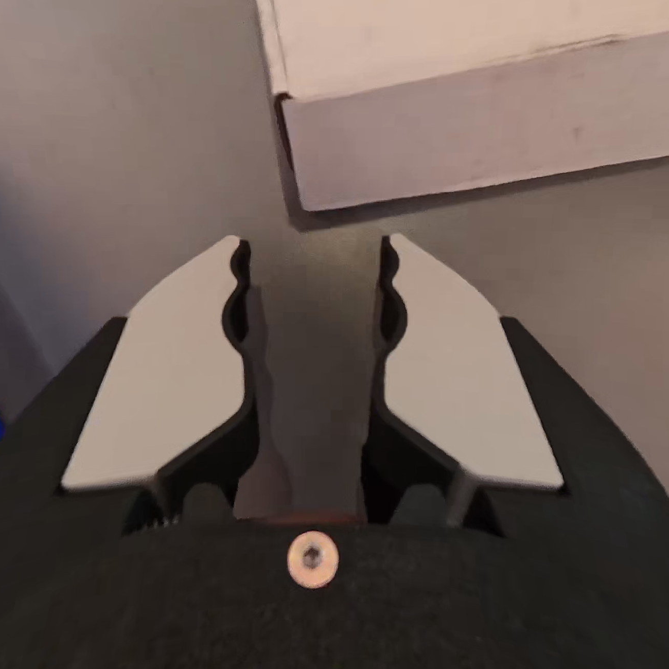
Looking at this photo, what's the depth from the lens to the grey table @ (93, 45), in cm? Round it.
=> 17
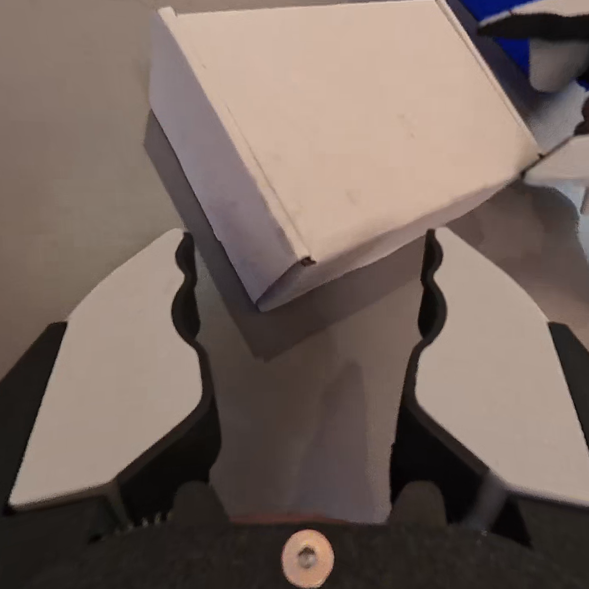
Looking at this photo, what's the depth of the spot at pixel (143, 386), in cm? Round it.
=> 8
